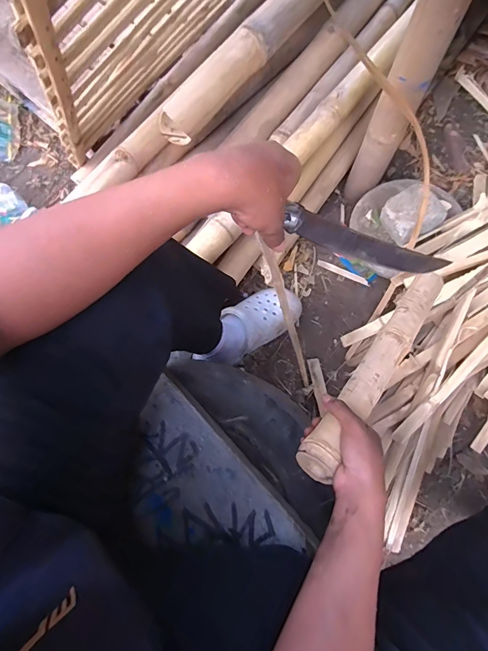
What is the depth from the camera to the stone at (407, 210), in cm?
85.3
